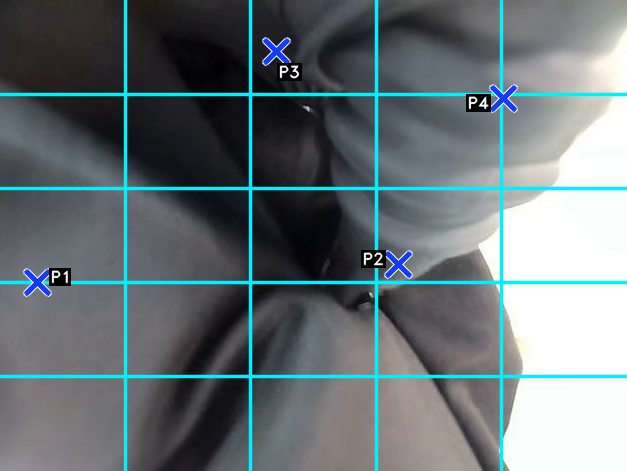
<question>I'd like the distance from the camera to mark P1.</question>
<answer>Roughly 3.9 cm.</answer>
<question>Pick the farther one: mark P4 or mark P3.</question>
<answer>My answer is mark P3.</answer>
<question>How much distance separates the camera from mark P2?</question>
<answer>It's 7.9 cm away.</answer>
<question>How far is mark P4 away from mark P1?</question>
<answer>Looks like 7.5 cm.</answer>
